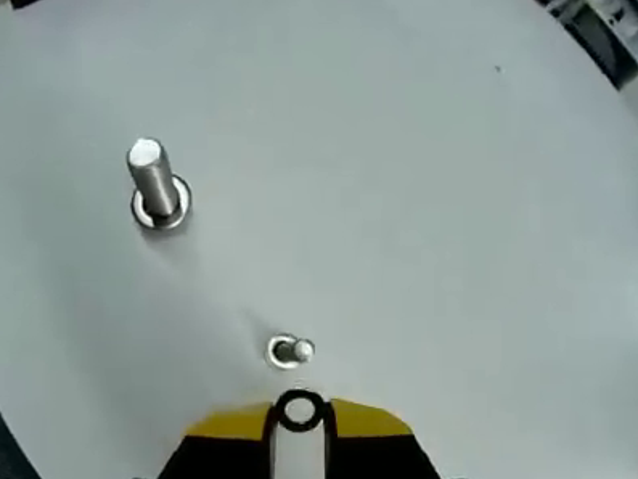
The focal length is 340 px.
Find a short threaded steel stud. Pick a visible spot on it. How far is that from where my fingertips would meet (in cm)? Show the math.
Where the fingertips would meet: pixel (313, 392), depth ≈ 12.8 cm
Short threaded steel stud: pixel (291, 351), depth ≈ 18.4 cm
Forward = object depth − fingertip depth = 18.4 − 12.8 = 5.6 cm
Right of the fingertips ≈ -0.8 cm
Down from the fingertips ≈ -0.1 cm
Distance = √(forward² + right² + down²) = √(5.6² + (-0.8)² + (-0.1)²) = 5.7 cm
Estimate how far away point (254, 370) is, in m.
0.18
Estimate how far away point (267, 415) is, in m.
0.09
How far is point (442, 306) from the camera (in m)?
0.21
